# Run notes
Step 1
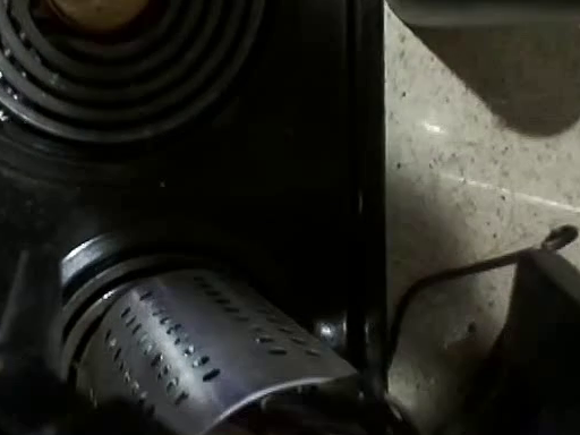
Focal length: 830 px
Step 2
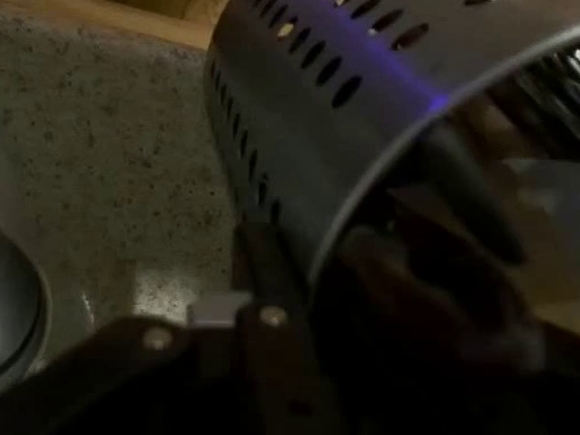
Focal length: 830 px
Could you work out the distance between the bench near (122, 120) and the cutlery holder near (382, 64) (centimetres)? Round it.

Looks like 31 centimetres.

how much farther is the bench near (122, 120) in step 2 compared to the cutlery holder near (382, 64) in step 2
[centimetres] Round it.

Around 29 centimetres deeper.

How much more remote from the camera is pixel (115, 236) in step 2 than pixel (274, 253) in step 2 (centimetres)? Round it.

Around 31 centimetres deeper.

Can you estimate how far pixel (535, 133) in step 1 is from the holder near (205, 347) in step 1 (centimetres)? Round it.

I get 36 centimetres.

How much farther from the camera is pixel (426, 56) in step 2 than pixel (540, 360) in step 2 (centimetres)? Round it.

Around 3 centimetres, I think.

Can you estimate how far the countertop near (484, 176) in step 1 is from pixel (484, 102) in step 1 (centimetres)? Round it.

Roughly 5 centimetres.

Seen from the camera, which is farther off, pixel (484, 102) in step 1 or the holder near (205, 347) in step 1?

Pixel (484, 102) in step 1, I'd say.

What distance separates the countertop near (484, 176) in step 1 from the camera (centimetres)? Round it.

About 62 centimetres from the camera.

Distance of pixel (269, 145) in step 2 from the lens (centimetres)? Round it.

Estimated at 18 centimetres.

